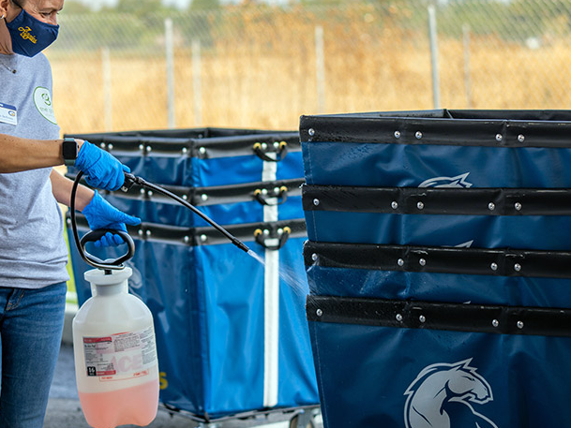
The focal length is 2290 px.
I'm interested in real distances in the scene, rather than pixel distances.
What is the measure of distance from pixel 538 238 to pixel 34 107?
1.62 m

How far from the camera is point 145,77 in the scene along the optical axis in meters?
39.5

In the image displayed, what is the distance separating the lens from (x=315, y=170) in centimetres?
660

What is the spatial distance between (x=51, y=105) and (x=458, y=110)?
5.77ft

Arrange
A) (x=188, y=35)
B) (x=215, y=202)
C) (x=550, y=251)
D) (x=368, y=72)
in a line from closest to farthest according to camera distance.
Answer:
(x=550, y=251) → (x=215, y=202) → (x=368, y=72) → (x=188, y=35)

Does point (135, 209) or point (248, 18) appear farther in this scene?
point (248, 18)

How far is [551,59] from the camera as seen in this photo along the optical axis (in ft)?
89.9

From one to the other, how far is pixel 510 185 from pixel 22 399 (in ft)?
5.52

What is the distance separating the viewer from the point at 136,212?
10674 millimetres

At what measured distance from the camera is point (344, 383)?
263 inches

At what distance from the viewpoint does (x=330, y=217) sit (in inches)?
258

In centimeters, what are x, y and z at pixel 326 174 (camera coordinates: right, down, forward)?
(12, -11, 655)

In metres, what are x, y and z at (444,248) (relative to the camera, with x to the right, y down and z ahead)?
(0.43, 0.09, 6.20)

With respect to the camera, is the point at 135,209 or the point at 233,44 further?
the point at 233,44

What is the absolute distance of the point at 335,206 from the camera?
653 centimetres

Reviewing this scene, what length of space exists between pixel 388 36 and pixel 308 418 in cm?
2362

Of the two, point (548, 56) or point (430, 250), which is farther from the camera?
point (548, 56)

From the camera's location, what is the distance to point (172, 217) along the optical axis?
33.6 feet

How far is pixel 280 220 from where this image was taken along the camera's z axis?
34.0 ft

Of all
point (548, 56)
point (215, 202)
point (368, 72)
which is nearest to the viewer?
point (215, 202)

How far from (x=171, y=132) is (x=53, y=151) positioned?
247 inches

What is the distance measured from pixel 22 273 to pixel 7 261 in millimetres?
62

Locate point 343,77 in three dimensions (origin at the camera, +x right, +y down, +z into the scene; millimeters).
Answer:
(875, -2061, 34559)
